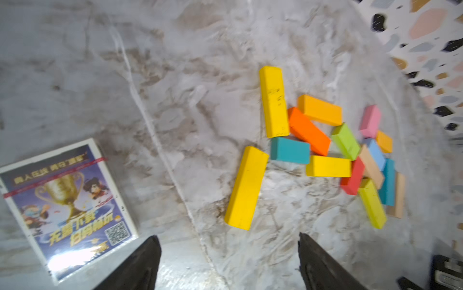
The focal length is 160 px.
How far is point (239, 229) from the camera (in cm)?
19.9
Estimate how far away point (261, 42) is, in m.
0.232
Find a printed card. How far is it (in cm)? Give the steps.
Pixel: (67, 208)
Edge pixels: (41, 154), (98, 262)
Size in the image = sqrt((98 - 41)^2 + (262 - 154)^2) = 122 px
Physical size: about 8.9 cm
Distance from the camera = focal length * physical size / size in the image = 160 * 8.9 / 122 = 11.7 cm
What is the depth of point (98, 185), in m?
0.132
